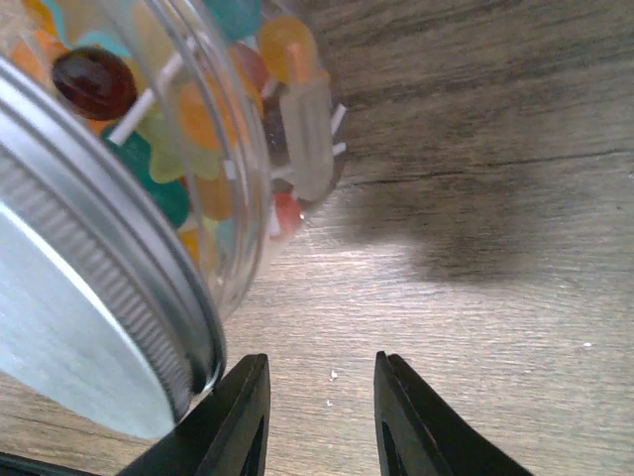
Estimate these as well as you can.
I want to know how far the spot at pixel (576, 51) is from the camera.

I'd say 0.081 m.

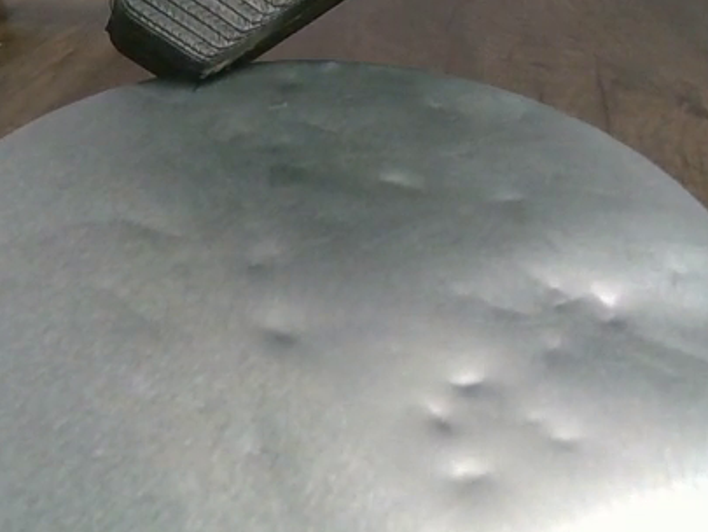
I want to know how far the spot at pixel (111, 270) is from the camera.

I'd say 0.060 m.

